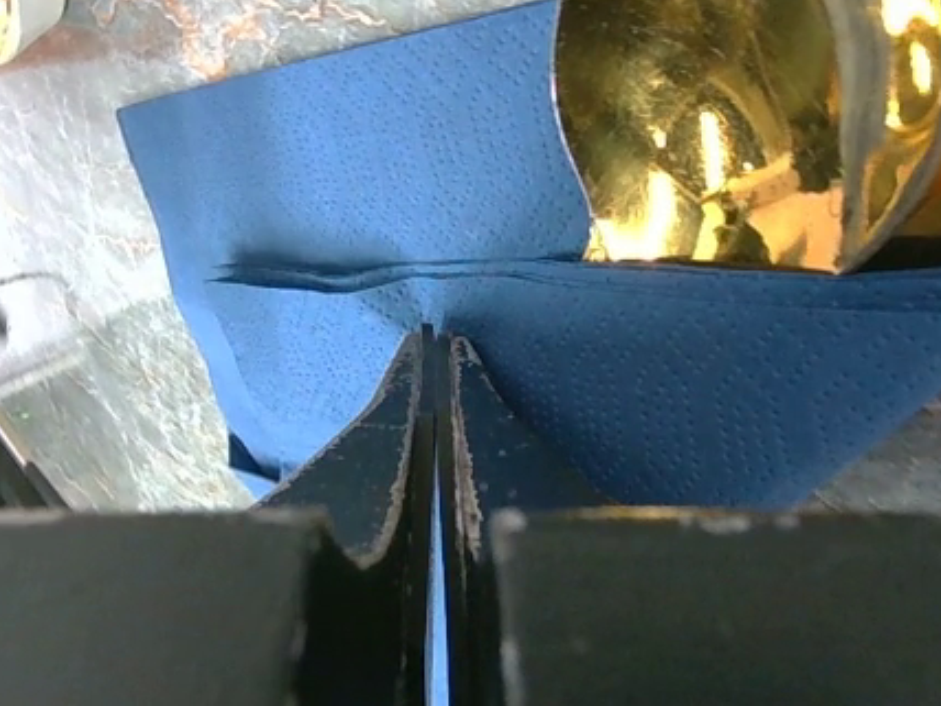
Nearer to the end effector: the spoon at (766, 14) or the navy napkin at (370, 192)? The navy napkin
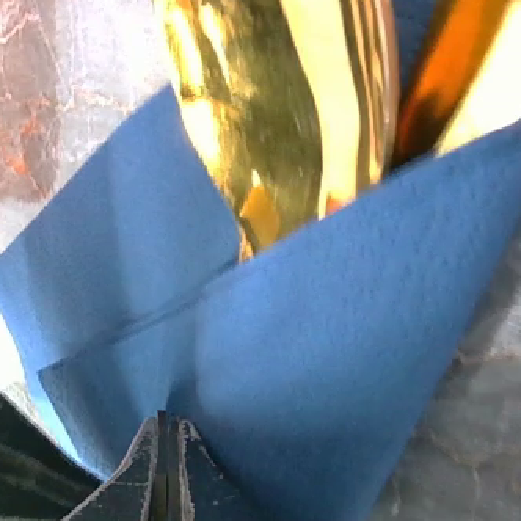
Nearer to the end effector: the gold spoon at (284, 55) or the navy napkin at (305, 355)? The navy napkin
